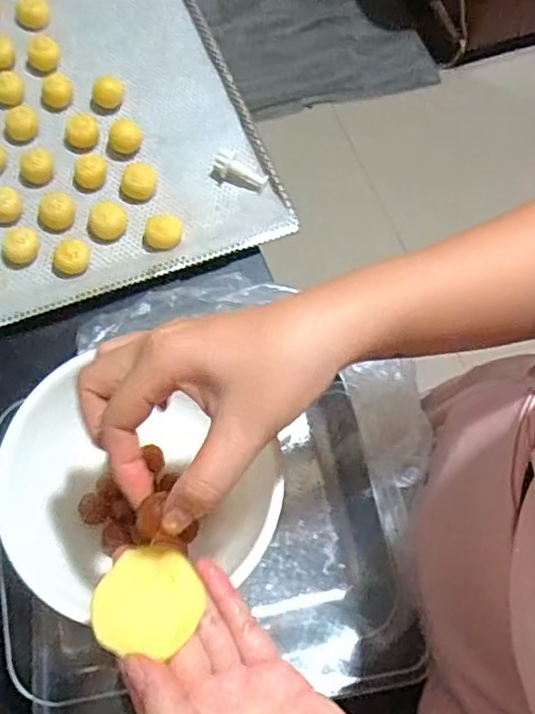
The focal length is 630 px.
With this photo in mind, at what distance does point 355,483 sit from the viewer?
463mm

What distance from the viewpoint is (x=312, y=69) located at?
1680mm

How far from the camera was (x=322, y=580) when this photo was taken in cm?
46.4

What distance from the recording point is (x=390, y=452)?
44.7 centimetres

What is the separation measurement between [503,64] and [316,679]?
1661mm

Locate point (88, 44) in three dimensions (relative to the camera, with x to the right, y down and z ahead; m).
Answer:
(-0.174, -0.304, 0.588)

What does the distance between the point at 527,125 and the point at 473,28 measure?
0.997 feet

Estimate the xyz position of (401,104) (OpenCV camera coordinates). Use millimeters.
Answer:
(345, -655, 1637)

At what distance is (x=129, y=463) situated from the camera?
0.293 metres

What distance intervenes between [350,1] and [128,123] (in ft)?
4.773

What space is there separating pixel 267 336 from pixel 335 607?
23.7 cm

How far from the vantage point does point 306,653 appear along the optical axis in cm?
41.2

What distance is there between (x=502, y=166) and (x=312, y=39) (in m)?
0.612

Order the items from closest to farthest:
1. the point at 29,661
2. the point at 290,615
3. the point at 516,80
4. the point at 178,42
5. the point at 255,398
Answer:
the point at 255,398 → the point at 29,661 → the point at 290,615 → the point at 178,42 → the point at 516,80

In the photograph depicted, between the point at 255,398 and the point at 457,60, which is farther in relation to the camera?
the point at 457,60

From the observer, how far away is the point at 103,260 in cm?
51.7

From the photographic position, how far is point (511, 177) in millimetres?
1650

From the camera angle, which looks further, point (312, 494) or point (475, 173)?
point (475, 173)

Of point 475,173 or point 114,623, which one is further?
point 475,173

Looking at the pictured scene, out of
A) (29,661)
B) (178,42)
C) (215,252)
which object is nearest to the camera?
(29,661)

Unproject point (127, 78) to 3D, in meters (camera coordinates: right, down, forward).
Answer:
(-0.134, -0.265, 0.579)

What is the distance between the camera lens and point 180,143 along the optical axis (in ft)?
1.851

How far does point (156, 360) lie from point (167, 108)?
1.266 feet
